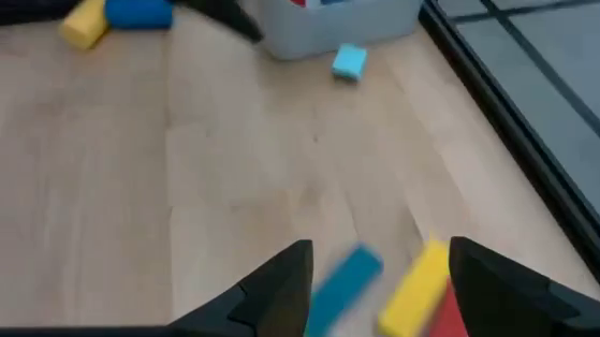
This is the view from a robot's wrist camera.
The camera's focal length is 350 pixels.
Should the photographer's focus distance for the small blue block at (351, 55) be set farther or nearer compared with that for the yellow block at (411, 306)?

Farther.

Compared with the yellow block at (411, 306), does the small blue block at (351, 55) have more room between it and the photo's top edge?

No.

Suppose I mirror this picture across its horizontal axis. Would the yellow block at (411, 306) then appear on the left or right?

Right.

